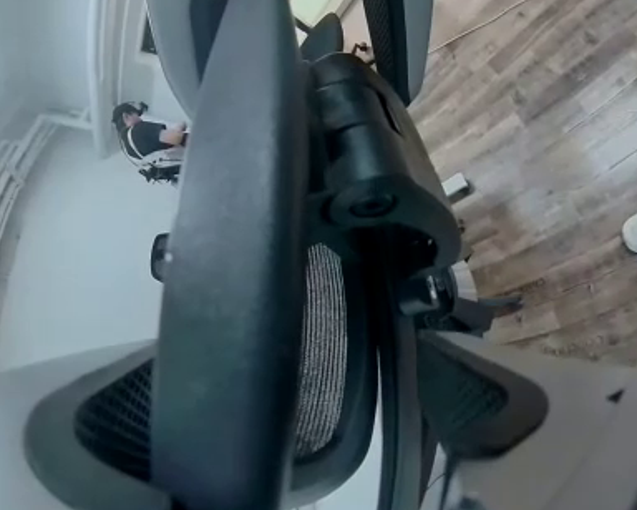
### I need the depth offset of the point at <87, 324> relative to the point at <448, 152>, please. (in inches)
27.4 in

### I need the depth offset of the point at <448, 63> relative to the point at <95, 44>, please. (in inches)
-6.5 in

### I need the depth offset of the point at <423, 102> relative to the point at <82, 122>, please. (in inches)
-26.3 in

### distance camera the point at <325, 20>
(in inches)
45.1 in

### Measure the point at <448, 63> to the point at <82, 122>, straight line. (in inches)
134.8 in

